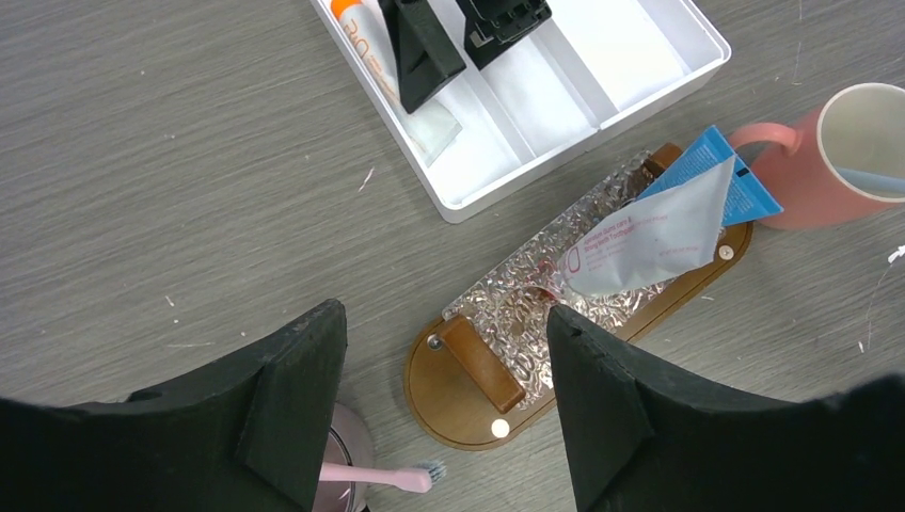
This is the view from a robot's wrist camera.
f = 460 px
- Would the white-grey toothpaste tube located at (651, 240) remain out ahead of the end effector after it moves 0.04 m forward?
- yes
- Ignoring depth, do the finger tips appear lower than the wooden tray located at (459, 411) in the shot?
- No.
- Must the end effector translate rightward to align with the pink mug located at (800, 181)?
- yes
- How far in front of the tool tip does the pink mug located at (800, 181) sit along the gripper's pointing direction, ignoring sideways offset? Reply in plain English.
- The approach depth from the fingertips to the pink mug located at (800, 181) is about 6.2 in.
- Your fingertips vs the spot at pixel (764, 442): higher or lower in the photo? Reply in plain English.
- In the photo, the fingertips appear higher than the spot at pixel (764, 442).
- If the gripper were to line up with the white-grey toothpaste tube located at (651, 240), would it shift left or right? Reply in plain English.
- For alignment with the white-grey toothpaste tube located at (651, 240), the direction of travel is right.
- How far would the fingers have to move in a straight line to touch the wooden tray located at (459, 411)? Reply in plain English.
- The wooden tray located at (459, 411) sits 7.9 in from the gripper's fingertips.
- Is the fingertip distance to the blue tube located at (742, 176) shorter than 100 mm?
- no
